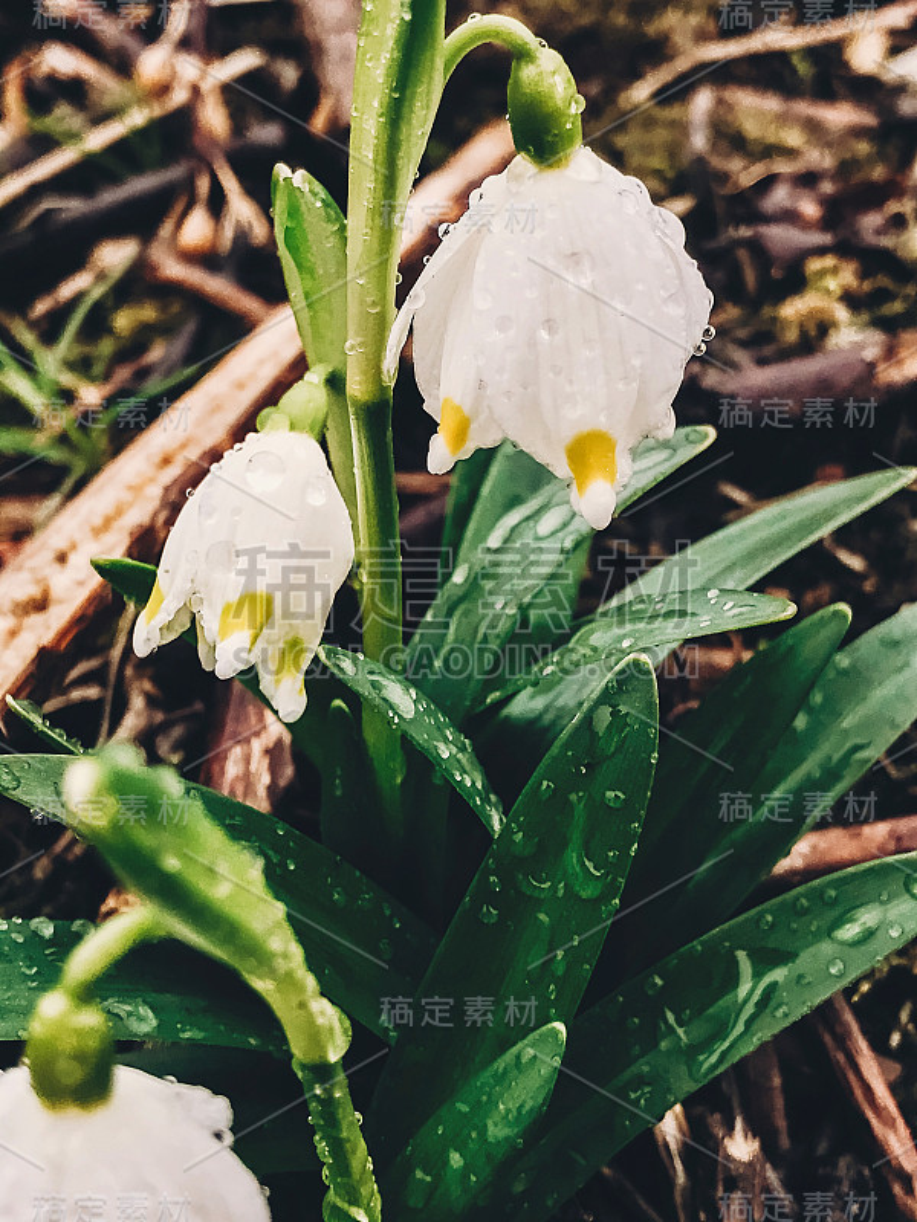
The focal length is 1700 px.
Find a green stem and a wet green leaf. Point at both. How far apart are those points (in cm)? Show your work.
Green stem: at (379, 590), depth ≈ 11.9 cm
Wet green leaf: at (709, 792), depth ≈ 13.2 cm
Offset in the image plane ≈ 3.0 cm
Depth offset = 13.2 − 11.9 = 1.3 cm
Distance = √(offset in the image plane² + depth offset²) = √(3.0² + 1.3²) = 3.3 cm
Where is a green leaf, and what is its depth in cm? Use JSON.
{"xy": [538, 898], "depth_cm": 11.1}
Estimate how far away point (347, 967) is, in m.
0.118
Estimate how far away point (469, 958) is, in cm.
11.3
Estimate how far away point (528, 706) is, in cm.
13.3
